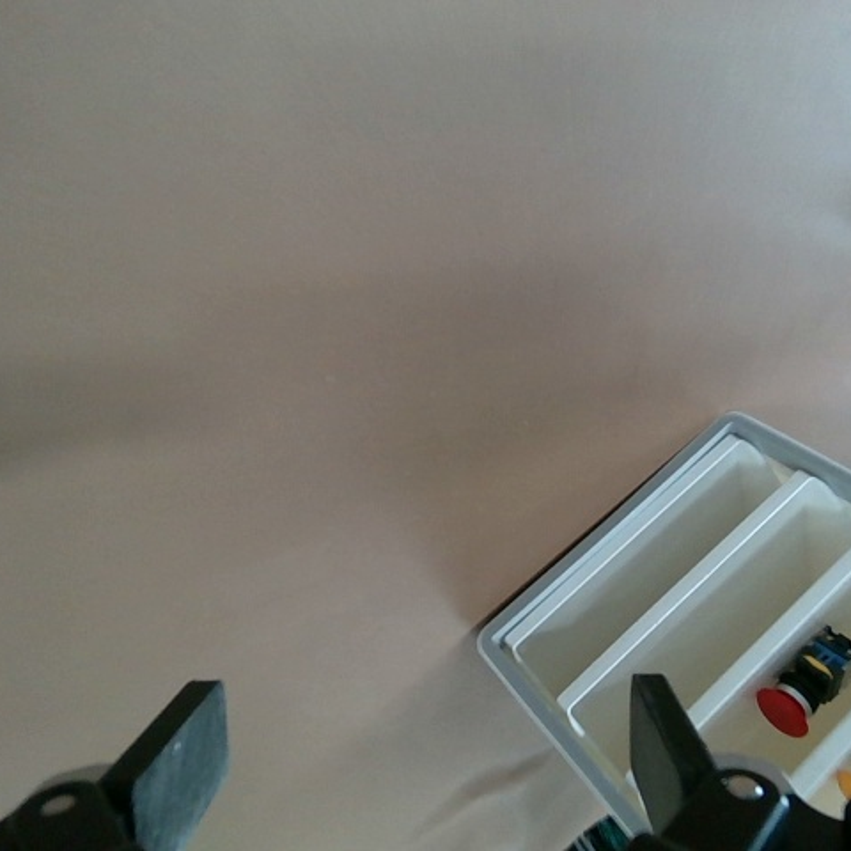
Is the fingertip distance to the red-capped button at (782, 710) shorter than 6 inches? Write 1 for yes and 0 for no.
0
